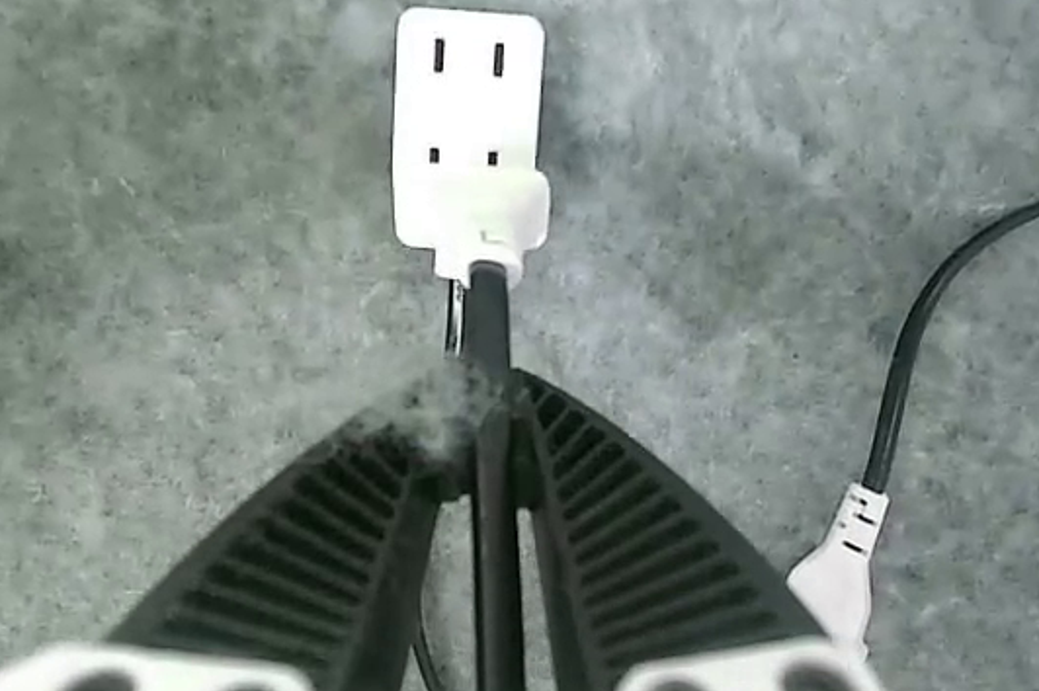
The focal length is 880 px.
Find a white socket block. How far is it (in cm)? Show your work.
Pixel: (471, 131)
Edge pixels: (395, 127), (537, 133)
Span in the image = √((537 - 395)² + (133 - 127)²) = 142 px
True span ≈ 2.9 cm
Depth = focal length × true span / span in the image = 880 × 2.9 / 142 = 18.0 cm
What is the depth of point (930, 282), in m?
0.21
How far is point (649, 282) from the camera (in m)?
0.21
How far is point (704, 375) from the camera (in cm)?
21.1
